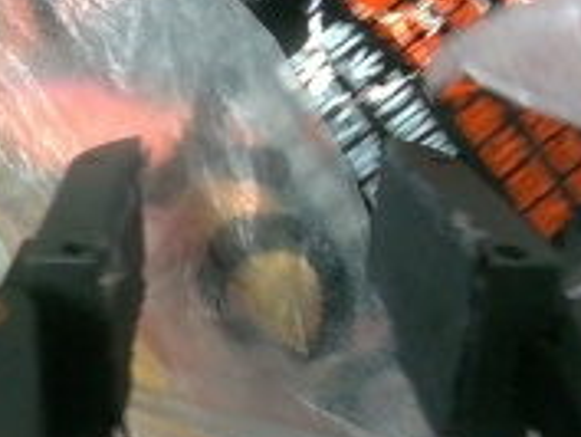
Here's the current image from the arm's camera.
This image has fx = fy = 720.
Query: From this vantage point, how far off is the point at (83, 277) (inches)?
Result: 2.8 inches
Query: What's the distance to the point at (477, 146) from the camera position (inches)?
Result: 4.0 inches
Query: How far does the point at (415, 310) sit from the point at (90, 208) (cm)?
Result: 4.1 centimetres
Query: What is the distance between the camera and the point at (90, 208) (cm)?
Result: 8.1 centimetres
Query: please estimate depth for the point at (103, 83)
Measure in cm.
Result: 12.7 centimetres
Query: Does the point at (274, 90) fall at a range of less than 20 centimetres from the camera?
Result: yes
